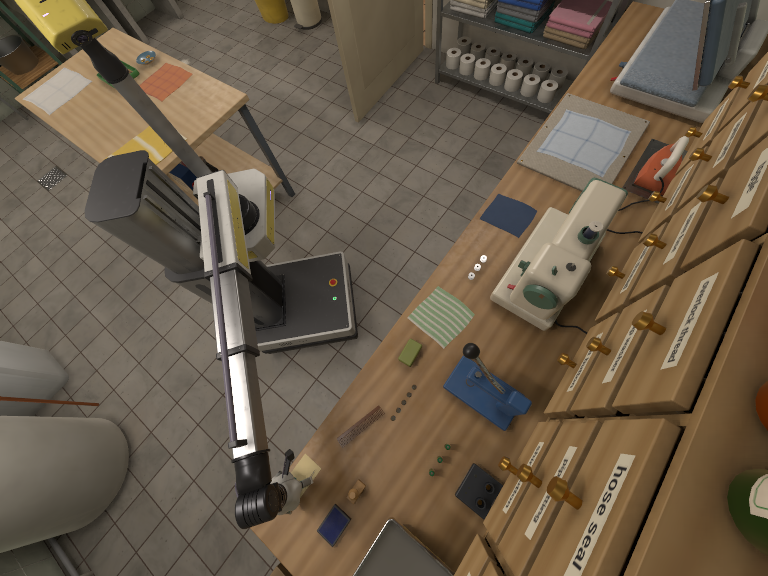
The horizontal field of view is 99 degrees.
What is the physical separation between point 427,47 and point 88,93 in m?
2.53

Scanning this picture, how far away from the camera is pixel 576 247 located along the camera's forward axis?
0.85 metres

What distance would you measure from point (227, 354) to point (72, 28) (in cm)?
74.5

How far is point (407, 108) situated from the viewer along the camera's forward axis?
266.6 centimetres

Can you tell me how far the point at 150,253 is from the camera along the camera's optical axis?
107.3 cm

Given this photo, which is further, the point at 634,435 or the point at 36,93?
the point at 36,93

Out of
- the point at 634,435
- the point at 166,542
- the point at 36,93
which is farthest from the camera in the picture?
the point at 36,93

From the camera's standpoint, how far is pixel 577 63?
232.2 cm

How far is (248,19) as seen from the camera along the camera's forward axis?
3418mm

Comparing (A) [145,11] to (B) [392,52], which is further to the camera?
(A) [145,11]

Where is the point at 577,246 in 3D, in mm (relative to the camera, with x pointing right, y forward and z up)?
(498, 848, 107)

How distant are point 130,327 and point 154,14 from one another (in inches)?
146.64

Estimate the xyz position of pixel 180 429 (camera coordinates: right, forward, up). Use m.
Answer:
(-1.167, 1.891, -0.811)

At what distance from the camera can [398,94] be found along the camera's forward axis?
8.990ft

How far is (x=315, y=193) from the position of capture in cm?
243.9

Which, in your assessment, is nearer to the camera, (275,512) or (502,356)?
(275,512)

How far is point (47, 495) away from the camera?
143.4 centimetres

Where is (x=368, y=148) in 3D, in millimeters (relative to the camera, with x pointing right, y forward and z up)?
(-120, 2549, 1078)

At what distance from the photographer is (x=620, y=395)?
353mm

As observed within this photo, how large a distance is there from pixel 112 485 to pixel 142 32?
4124 mm

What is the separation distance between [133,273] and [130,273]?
0.02 metres

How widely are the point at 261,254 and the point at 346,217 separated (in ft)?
4.05

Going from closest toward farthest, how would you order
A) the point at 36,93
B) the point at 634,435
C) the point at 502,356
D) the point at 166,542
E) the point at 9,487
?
1. the point at 634,435
2. the point at 502,356
3. the point at 9,487
4. the point at 166,542
5. the point at 36,93
